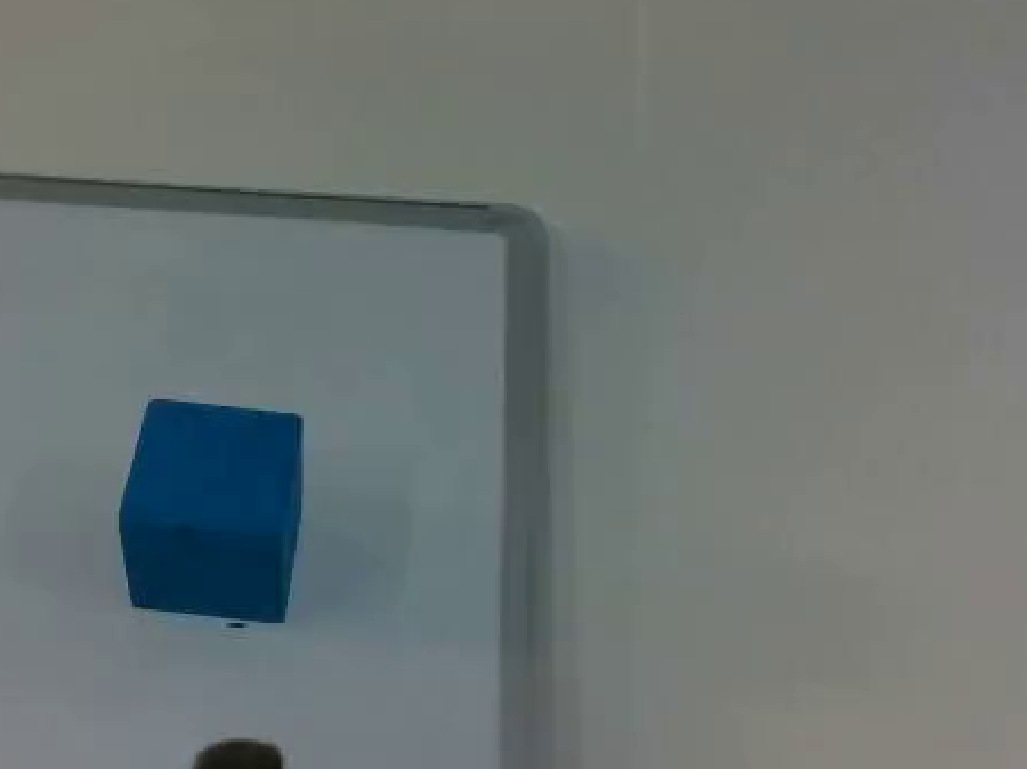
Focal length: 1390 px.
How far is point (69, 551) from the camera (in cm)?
46.4
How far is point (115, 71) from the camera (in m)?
0.652
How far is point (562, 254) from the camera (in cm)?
56.9
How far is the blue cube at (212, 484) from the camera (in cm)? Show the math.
Real size ~ 6.5 cm
Endpoints: (199, 611), (221, 407)
Size in the image = sqrt((221 - 199)**2 + (611 - 407)**2) = 205 px
Distance from the camera = focal length * real size / size in the image = 1390 * 6.5 / 205 = 44.1 cm
